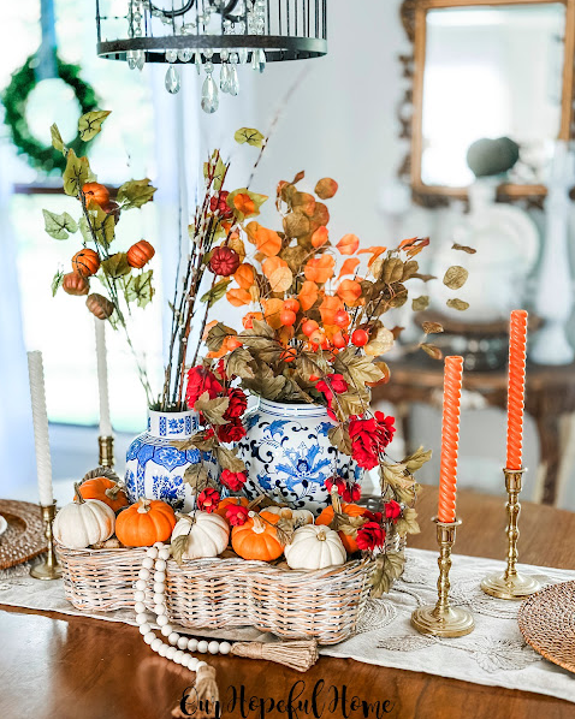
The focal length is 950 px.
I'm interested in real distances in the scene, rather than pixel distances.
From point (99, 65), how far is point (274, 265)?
227 cm

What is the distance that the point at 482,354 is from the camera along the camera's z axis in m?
2.85

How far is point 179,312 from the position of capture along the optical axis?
133 cm

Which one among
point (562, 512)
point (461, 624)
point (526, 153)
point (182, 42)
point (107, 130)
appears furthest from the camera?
point (107, 130)

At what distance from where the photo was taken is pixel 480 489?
3051 millimetres

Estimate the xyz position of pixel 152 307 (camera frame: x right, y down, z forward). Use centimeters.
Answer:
(-47, -18, 329)

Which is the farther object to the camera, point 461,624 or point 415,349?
point 415,349

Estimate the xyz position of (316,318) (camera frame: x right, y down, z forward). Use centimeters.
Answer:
(4, -6, 129)

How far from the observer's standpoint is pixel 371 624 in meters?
1.27

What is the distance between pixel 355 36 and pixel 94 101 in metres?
0.97

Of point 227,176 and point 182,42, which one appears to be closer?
point 182,42

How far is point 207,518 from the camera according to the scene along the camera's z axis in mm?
1235

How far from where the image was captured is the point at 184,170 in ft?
10.00

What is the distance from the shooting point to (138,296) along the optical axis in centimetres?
138

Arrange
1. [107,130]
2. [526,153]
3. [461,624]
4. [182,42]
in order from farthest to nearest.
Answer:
[107,130]
[526,153]
[461,624]
[182,42]

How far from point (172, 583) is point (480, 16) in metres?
2.07

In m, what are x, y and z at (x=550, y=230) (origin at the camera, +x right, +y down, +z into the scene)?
(0.76, -0.37, 2.76)

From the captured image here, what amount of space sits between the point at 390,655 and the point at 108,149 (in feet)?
8.09

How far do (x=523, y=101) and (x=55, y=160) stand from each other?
165cm

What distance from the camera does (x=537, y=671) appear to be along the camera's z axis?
115cm

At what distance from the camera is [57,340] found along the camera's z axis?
3559 millimetres

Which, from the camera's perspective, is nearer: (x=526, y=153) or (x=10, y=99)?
(x=526, y=153)

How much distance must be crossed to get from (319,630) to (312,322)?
389 millimetres
